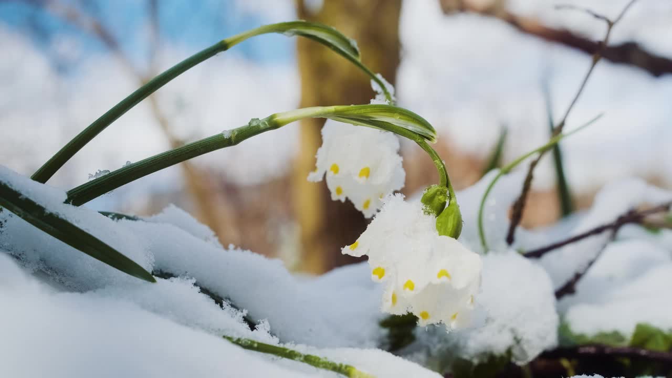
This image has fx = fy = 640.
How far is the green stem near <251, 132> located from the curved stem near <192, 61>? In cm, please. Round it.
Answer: 3 cm
